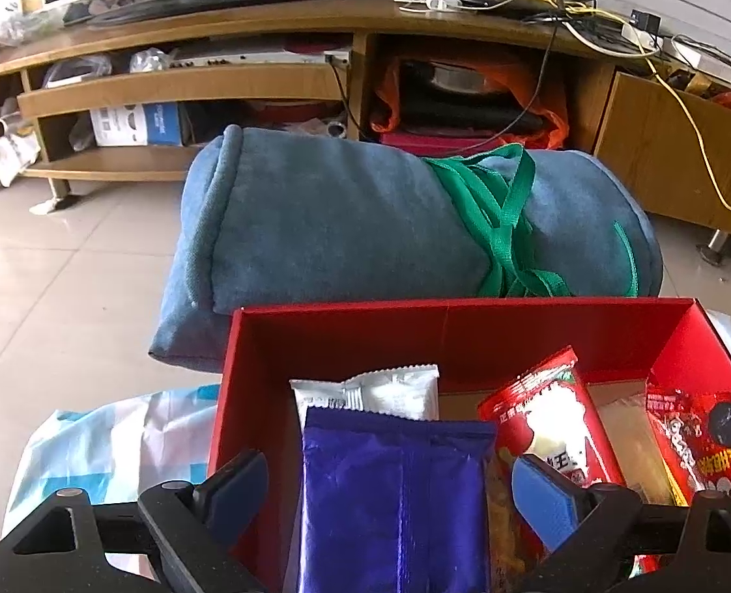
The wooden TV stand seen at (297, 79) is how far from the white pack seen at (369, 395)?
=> 618 mm
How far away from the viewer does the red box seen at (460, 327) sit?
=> 266 mm
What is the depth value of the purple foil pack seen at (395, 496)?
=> 171 mm
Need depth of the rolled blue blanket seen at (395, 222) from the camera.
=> 309 mm
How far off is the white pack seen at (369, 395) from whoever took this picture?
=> 222 mm
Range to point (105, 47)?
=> 693 mm
